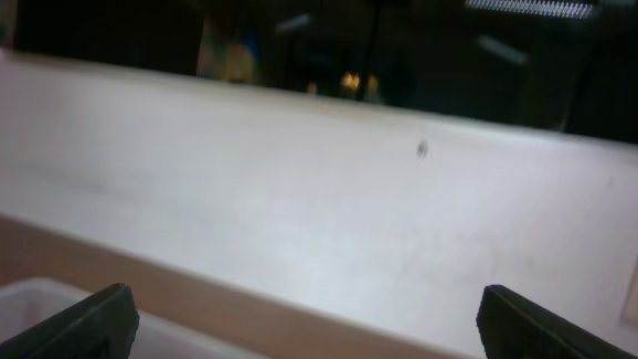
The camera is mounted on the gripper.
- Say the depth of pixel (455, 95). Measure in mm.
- 623mm
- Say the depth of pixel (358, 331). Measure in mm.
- 619mm
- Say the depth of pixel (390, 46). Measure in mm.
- 645mm
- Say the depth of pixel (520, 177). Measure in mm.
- 575mm
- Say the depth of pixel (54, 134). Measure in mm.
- 773mm
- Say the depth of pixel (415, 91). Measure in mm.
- 637mm
